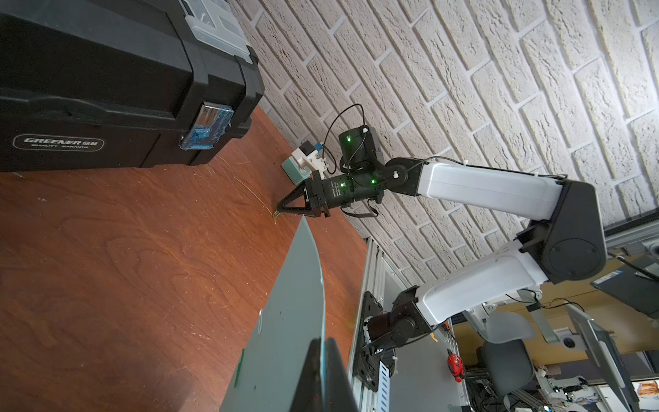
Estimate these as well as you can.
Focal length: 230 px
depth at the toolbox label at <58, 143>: 21.1 cm.
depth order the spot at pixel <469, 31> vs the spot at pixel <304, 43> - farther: The spot at pixel <304, 43>.
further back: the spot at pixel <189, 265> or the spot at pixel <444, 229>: The spot at pixel <444, 229>.
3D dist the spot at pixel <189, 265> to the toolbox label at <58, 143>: 17.0 cm.
